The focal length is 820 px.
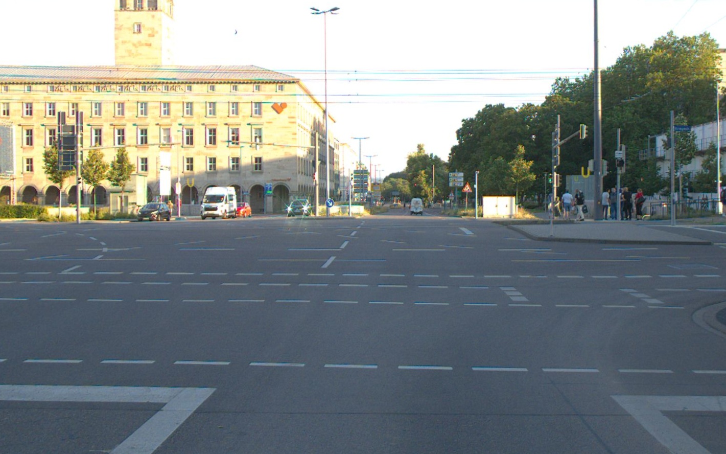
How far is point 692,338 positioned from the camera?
368 inches

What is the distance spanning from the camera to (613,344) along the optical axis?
9.01 meters

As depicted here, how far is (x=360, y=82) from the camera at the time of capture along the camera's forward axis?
127 ft

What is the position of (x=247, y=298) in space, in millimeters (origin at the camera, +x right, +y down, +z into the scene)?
(-1746, 1031, 12699)

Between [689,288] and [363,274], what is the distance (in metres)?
6.08

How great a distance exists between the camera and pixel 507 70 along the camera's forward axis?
1410 inches

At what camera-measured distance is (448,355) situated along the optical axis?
8.41 metres

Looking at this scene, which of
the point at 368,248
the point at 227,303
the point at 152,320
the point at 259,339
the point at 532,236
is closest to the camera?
the point at 259,339

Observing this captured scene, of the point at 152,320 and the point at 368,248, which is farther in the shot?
the point at 368,248

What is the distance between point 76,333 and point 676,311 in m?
7.87

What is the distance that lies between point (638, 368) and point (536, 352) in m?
1.16

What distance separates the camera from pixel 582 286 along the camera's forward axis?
14507mm

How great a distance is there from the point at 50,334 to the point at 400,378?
14.5ft

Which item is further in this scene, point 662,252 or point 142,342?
point 662,252

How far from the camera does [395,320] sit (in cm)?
1068

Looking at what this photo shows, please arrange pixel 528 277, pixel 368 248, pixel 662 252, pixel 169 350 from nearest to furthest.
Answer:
1. pixel 169 350
2. pixel 528 277
3. pixel 662 252
4. pixel 368 248

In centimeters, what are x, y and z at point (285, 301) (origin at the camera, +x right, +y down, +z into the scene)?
(-113, 105, 1222)

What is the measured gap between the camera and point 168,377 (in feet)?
23.8

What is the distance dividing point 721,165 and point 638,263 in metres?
56.9

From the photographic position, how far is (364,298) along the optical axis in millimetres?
12642

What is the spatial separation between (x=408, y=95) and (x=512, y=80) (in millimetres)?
5870

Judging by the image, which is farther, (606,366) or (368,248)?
(368,248)

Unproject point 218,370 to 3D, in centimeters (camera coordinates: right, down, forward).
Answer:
(-129, 122, 754)
